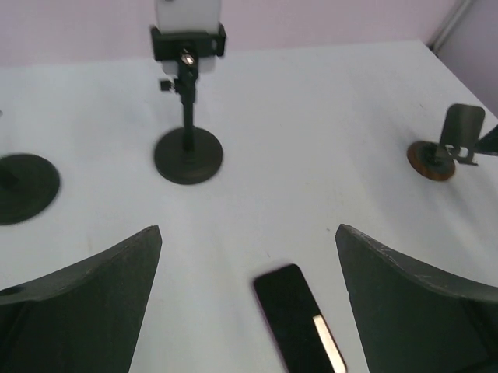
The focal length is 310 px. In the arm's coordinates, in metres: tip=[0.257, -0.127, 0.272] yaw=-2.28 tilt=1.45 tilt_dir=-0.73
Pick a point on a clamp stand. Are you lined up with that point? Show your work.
Clamp stand: pixel (189, 151)
Spot straight below the gripper: (220, 318)
Offset right in the image: about -0.062 m
Offset up in the image: about 0.242 m
Image right, in the arm's axes = (cos(yaw), sin(yaw)) = (cos(-2.28), sin(-2.28)) = (-0.651, -0.759)
Image up, in the arm's axes = (-sin(yaw), cos(yaw)) = (0.759, -0.651)
Move = offset right * image right + offset up * image up = -0.062 * (-0.651, -0.759) + 0.242 * (0.759, -0.651) = (0.224, -0.110) m
Goal = tip + move = (0.257, -0.127) + (0.224, -0.110) = (0.481, -0.237) m
Length of the move = sqrt(0.224^2 + (-0.110)^2) = 0.250 m
Lined up (within 0.02 m)? 0.250 >= 0.02, so no
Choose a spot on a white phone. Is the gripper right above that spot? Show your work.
White phone: pixel (179, 15)
Spot straight below the gripper: (220, 318)
Offset right in the image: about -0.070 m
Offset up in the image: about 0.280 m
Image right, in the arm's axes = (cos(yaw), sin(yaw)) = (cos(-2.28), sin(-2.28)) = (-0.651, -0.759)
Image up, in the arm's axes = (-sin(yaw), cos(yaw)) = (0.759, -0.651)
Move = offset right * image right + offset up * image up = -0.070 * (-0.651, -0.759) + 0.280 * (0.759, -0.651) = (0.258, -0.129) m
Goal = tip + move = (0.257, -0.127) + (0.258, -0.129) = (0.515, -0.256) m
Length of the move = sqrt(0.258^2 + (-0.129)^2) = 0.288 m
Lined up (within 0.02 m)? 0.288 >= 0.02, so no
